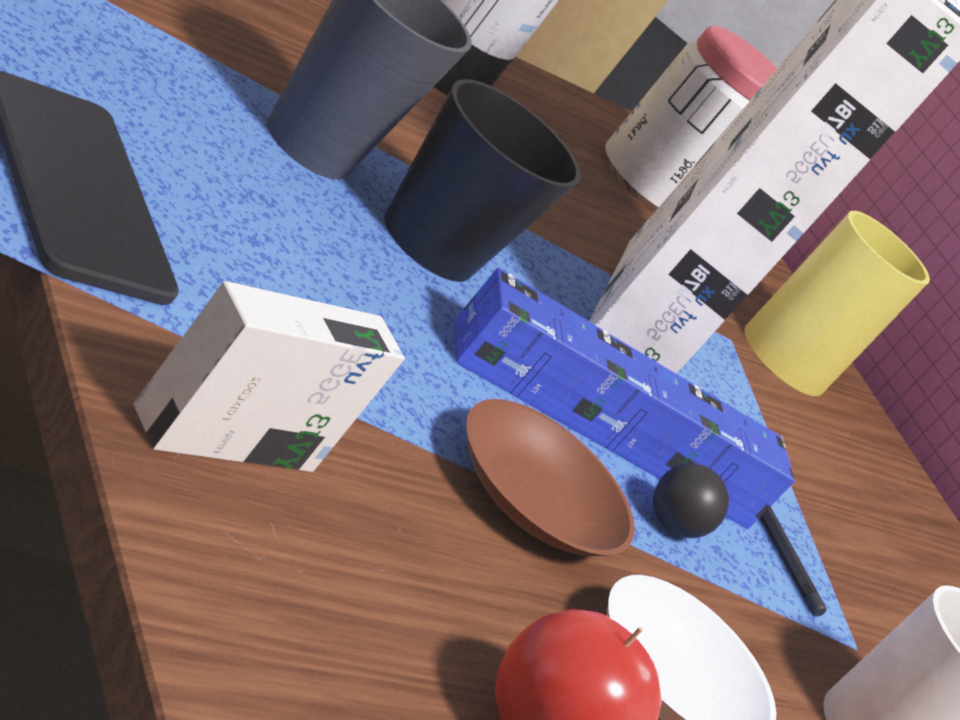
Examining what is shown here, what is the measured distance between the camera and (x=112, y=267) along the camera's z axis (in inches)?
32.91

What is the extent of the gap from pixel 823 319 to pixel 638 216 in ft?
0.527

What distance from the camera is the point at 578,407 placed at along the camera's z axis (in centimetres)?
100.8

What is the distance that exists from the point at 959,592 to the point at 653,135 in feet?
1.584

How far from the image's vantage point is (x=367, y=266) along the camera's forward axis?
1010 millimetres

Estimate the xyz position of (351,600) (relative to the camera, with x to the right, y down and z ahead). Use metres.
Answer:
(-0.053, 0.099, 0.777)

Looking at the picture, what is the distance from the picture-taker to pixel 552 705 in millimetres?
739

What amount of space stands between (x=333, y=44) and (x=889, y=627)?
1.495 feet

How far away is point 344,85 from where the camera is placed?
1.021 meters

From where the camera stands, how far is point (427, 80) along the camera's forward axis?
1026mm

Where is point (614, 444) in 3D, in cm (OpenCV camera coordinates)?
(7.3, 4.6, 102.3)

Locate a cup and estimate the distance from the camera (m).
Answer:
[363, 79], 1.016 m

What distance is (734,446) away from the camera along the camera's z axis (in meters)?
1.027

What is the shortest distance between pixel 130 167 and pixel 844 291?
1.710ft

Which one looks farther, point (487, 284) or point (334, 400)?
point (487, 284)

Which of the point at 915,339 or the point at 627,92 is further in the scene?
the point at 627,92

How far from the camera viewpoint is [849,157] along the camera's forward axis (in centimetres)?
101.7

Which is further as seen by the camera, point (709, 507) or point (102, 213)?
point (709, 507)

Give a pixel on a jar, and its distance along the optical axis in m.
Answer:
(685, 113), 1.319 m
